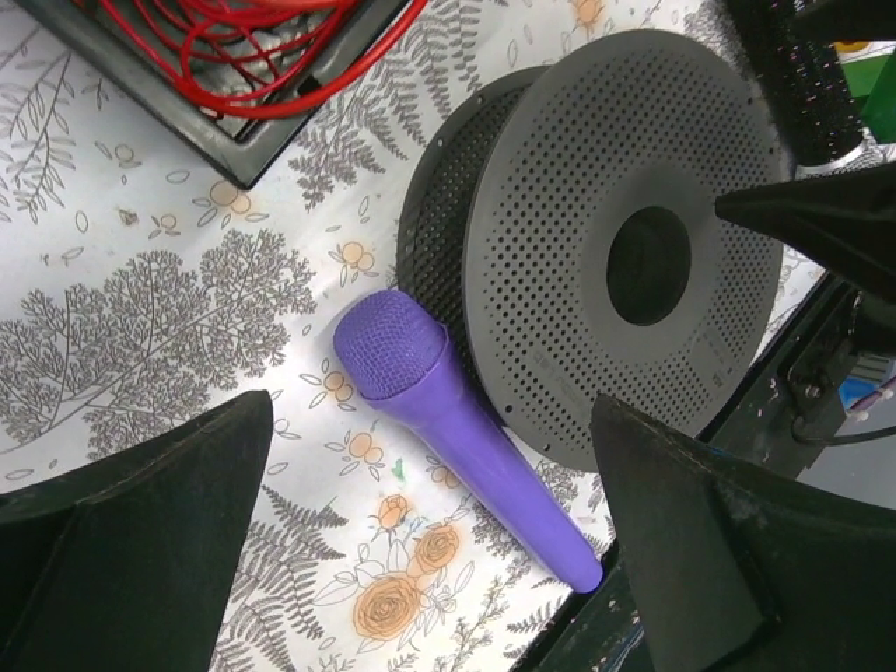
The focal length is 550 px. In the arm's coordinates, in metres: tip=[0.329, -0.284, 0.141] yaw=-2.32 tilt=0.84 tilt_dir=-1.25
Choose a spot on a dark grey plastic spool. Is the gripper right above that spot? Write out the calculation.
Dark grey plastic spool: pixel (641, 122)
Spot straight below the gripper: (312, 342)
Error right in the image ~ 0.124 m
Error up in the image ~ 0.096 m
Image right, in the arm's axes = (cos(yaw), sin(yaw)) = (cos(-2.32), sin(-2.32)) = (-0.681, -0.732)
Image up, in the arm's axes = (-sin(yaw), cos(yaw)) = (0.732, -0.681)
Move = error right * image right + error up * image up = 0.124 * (-0.681, -0.732) + 0.096 * (0.732, -0.681) = (-0.014, -0.156) m
New position = tip + move = (0.329, -0.284) + (-0.014, -0.156) = (0.315, -0.440) m
Distance to move = sqrt((-0.014)**2 + (-0.156)**2) = 0.157 m
Lined up (within 0.02 m)? 0.157 >= 0.02, so no
